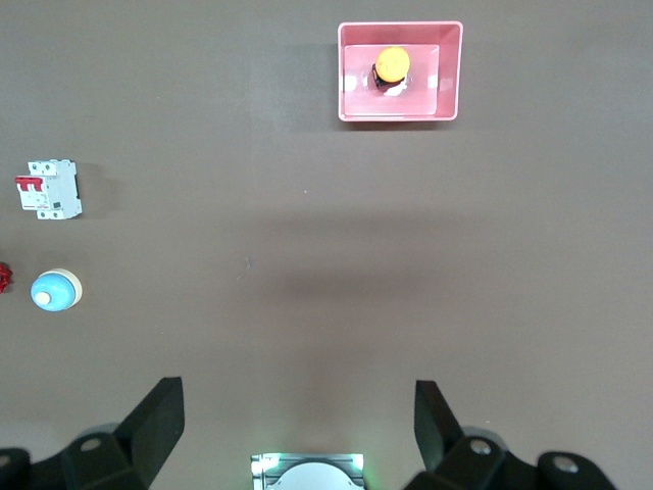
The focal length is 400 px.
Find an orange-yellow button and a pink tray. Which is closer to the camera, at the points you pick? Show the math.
Orange-yellow button: pixel (393, 60), depth ≈ 44.9 cm
Pink tray: pixel (427, 96), depth ≈ 53.2 cm
Compare the depths: 44.9 < 53.2
Closer to the camera: orange-yellow button
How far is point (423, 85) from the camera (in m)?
0.528
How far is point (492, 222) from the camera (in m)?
0.575
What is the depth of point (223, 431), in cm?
66.4
